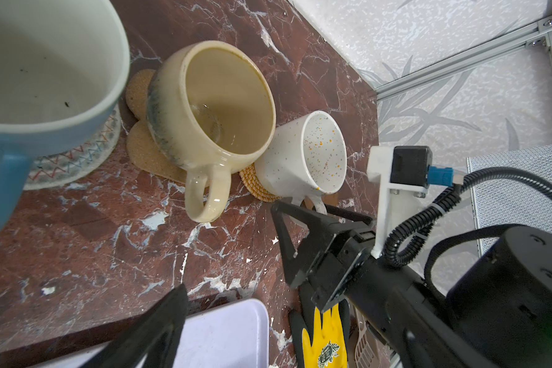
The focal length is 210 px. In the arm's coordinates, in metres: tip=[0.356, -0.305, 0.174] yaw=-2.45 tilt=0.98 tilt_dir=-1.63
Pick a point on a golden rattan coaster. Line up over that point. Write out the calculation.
Golden rattan coaster: at (252, 185)
Spot straight below the gripper: (165, 259)
Offset right in the picture ≈ 0.096 m
Offset up in the picture ≈ 0.079 m
Picture right, in the arm's axes = (cos(yaw), sin(yaw)) = (cos(-2.45), sin(-2.45)) = (-0.770, -0.638)
Picture up, in the arm's axes = (-sin(yaw), cos(yaw)) = (0.638, -0.770)
Move = offset right · picture right + offset up · picture up = 0.096 · (-0.770, -0.638) + 0.079 · (0.638, -0.770) = (-0.024, -0.122) m
Target = tip + move = (0.356, -0.305) + (-0.024, -0.122) = (0.332, -0.427) m
Length of the move = √((-0.024)² + (-0.122)²) = 0.124 m
Already lined up (within 0.02 m)? 0.124 ≥ 0.02, so no
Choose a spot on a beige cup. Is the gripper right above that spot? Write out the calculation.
Beige cup: at (212, 104)
Spot straight below the gripper: (165, 259)
Offset right in the picture ≈ 0.025 m
Offset up in the picture ≈ 0.154 m
Picture right, in the arm's axes = (cos(yaw), sin(yaw)) = (cos(-2.45), sin(-2.45)) = (-0.770, -0.638)
Picture up, in the arm's axes = (-sin(yaw), cos(yaw)) = (0.638, -0.770)
Move = offset right · picture right + offset up · picture up = 0.025 · (-0.770, -0.638) + 0.154 · (0.638, -0.770) = (0.079, -0.135) m
Target = tip + move = (0.356, -0.305) + (0.079, -0.135) = (0.435, -0.440) m
Length of the move = √(0.079² + (-0.135)²) = 0.156 m
Lined up (within 0.02 m)? 0.156 ≥ 0.02, so no
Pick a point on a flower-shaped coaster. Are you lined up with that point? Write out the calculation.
Flower-shaped coaster: at (144, 149)
Spot straight below the gripper: (165, 259)
Offset right in the picture ≈ -0.030 m
Offset up in the picture ≈ 0.096 m
Picture right, in the arm's axes = (cos(yaw), sin(yaw)) = (cos(-2.45), sin(-2.45)) = (-0.770, -0.638)
Picture up, in the arm's axes = (-sin(yaw), cos(yaw)) = (0.638, -0.770)
Move = offset right · picture right + offset up · picture up = -0.030 · (-0.770, -0.638) + 0.096 · (0.638, -0.770) = (0.084, -0.055) m
Target = tip + move = (0.356, -0.305) + (0.084, -0.055) = (0.440, -0.360) m
Length of the move = √(0.084² + (-0.055)²) = 0.100 m
Lined up (within 0.02 m)? 0.100 ≥ 0.02, so no
